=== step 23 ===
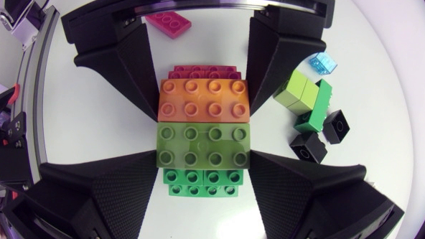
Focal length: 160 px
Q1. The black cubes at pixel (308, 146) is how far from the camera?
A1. Roughly 5.5 inches.

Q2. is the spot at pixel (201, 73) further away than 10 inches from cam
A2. Nope.

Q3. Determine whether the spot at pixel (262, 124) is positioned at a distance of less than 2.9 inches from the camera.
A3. Nope.

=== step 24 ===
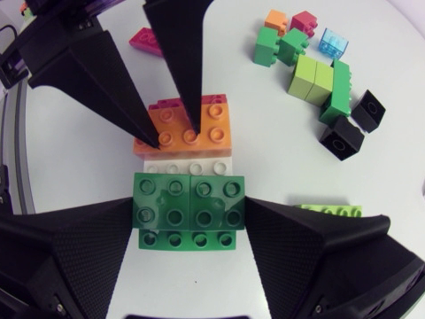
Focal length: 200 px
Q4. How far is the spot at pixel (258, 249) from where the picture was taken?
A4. Roughly 3.8 inches.

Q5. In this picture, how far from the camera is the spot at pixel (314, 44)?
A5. Roughly 8.0 inches.

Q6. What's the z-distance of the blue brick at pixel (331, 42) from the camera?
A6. Roughly 6.7 inches.

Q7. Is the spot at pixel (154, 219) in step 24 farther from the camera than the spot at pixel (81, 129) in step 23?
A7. Nope.

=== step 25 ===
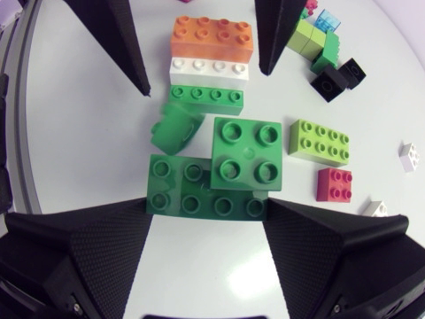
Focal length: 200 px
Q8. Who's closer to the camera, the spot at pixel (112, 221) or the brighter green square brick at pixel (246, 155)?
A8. The spot at pixel (112, 221).

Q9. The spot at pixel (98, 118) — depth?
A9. Roughly 6.6 inches.

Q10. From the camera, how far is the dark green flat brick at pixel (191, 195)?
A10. Roughly 4.2 inches.

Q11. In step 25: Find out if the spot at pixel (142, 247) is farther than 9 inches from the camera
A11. Nope.

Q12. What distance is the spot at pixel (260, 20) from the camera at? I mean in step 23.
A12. Roughly 3.3 inches.

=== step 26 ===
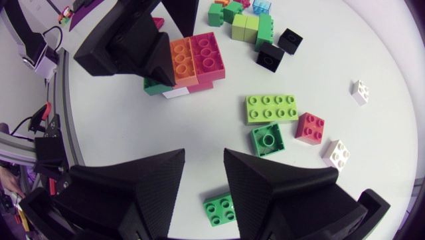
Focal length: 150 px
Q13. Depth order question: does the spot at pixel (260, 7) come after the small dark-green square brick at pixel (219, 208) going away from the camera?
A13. Yep.

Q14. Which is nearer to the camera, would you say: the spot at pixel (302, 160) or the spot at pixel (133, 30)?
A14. The spot at pixel (133, 30).

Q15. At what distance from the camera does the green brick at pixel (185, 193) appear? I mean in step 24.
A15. Roughly 4.6 inches.

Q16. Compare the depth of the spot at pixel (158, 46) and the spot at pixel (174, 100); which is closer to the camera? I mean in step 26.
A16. The spot at pixel (158, 46).

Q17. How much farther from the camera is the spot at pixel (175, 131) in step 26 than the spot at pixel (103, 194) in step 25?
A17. 1.2 inches.

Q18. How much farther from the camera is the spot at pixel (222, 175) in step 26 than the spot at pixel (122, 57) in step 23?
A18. 3.8 inches.

